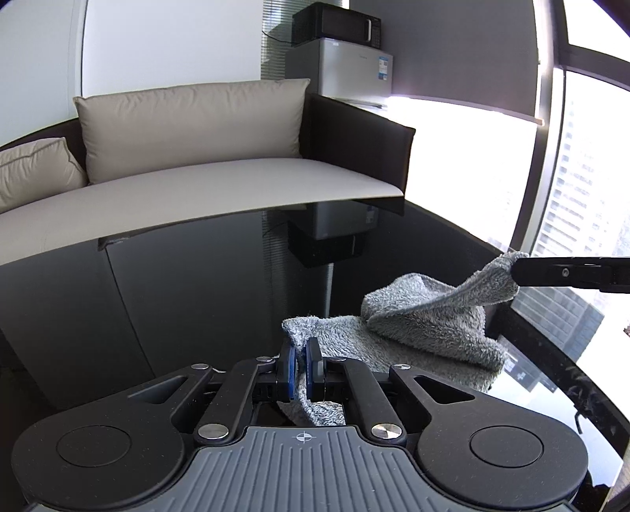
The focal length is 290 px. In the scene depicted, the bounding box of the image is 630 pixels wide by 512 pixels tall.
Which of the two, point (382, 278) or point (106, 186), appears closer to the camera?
point (382, 278)

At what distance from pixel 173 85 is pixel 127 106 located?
362 mm

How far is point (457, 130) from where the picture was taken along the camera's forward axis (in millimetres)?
1111

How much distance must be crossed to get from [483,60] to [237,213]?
4.036 feet

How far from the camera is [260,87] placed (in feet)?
3.33

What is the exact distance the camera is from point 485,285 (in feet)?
0.56

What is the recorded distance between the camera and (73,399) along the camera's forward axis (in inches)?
6.44

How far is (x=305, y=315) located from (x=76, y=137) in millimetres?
1273

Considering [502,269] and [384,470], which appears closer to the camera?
[384,470]

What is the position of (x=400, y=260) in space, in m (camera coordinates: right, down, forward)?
(0.123, -0.019, 0.362)

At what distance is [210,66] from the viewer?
1.09 meters

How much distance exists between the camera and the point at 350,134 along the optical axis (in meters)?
1.02

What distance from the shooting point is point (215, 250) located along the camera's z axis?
1.206 ft

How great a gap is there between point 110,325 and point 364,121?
995 mm

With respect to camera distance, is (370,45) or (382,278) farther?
(370,45)

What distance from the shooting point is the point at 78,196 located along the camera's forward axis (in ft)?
2.39

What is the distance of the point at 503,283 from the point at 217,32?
1.54 metres

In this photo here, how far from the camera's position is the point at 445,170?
1.25m

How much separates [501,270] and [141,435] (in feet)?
0.66

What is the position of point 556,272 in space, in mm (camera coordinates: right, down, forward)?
(136, -2, 115)

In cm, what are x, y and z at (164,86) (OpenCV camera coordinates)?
(-65.4, -89.0, 106.0)

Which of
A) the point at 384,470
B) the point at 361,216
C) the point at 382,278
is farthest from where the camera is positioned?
the point at 361,216

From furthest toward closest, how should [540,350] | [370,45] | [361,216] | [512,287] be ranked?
[370,45] → [361,216] → [540,350] → [512,287]
